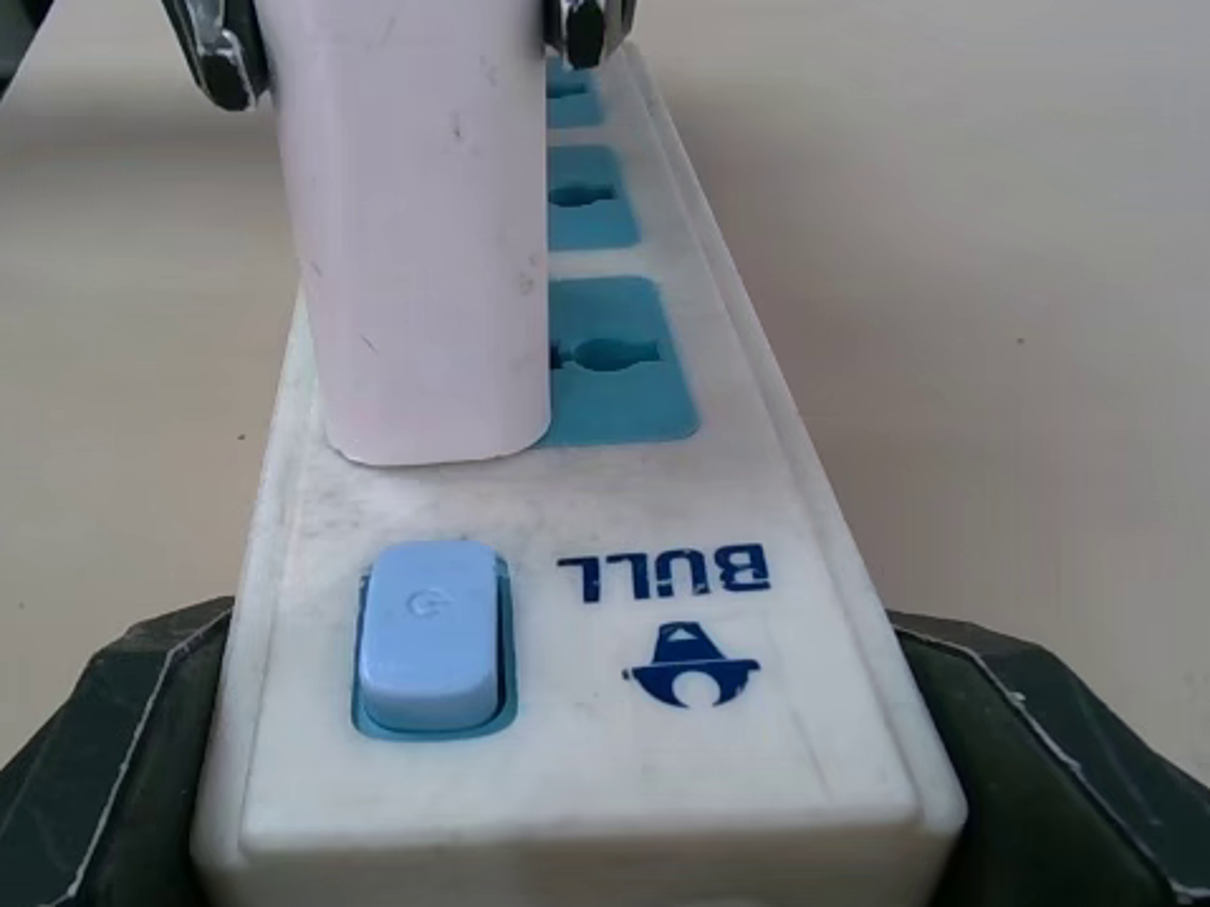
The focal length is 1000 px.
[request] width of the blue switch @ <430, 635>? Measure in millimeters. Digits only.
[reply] 11
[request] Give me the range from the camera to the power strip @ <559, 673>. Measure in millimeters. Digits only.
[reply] 79
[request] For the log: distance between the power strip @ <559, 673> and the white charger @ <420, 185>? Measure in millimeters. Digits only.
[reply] 40
